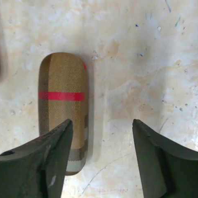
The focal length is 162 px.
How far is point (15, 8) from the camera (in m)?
0.242
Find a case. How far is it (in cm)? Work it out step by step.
Location: (62, 99)
Endpoints: (38, 113), (88, 113)
Size in pixels = 88 - 38 = 50 px
True size ≈ 6.0 cm
Depth = focal length · true size / size in pixels = 162 · 6.0 / 50 = 19.4 cm
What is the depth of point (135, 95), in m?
0.197
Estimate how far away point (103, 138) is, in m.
0.217
